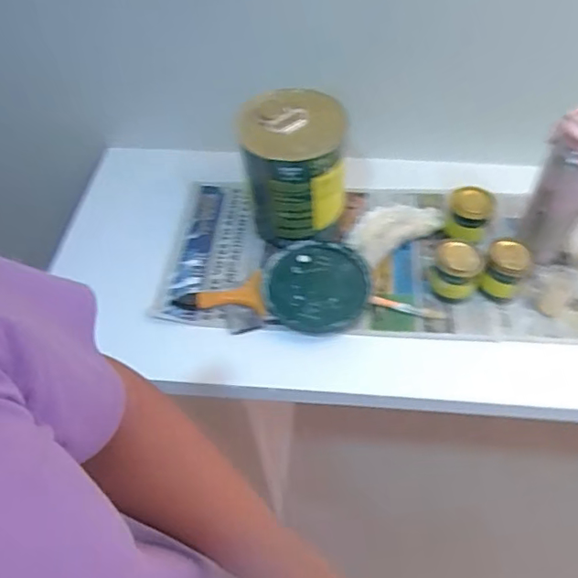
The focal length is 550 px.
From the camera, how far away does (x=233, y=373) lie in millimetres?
777

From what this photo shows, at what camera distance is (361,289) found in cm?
80.2

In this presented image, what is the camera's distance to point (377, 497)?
136.2 cm

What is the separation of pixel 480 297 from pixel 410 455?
0.722 metres

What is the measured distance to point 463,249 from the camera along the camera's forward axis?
78.7 cm

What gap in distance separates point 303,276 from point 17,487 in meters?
0.627

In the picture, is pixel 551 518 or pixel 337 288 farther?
pixel 551 518

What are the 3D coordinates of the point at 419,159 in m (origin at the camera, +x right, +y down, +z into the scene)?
(0.245, -0.242, 1.010)

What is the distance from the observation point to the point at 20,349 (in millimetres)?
289

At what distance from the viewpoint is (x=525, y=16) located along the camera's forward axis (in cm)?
70.2

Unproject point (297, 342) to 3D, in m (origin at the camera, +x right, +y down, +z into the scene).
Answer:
(0.014, 0.078, 0.794)

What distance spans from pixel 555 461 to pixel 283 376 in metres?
0.964

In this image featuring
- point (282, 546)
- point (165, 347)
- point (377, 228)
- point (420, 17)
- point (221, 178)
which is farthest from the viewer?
point (221, 178)

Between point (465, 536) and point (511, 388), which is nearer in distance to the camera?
point (511, 388)

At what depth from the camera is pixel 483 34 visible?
0.714 metres

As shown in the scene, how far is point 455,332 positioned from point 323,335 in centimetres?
19.5

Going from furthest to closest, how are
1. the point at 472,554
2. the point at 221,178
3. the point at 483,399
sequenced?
the point at 472,554 → the point at 221,178 → the point at 483,399

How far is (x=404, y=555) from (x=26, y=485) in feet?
4.131

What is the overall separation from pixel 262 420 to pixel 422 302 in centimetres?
66.3

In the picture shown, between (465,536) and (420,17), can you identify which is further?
(465,536)

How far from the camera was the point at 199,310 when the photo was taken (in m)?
0.828

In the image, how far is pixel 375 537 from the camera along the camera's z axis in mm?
1321

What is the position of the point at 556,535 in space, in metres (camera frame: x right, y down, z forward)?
(0.644, 0.593, 1.285)
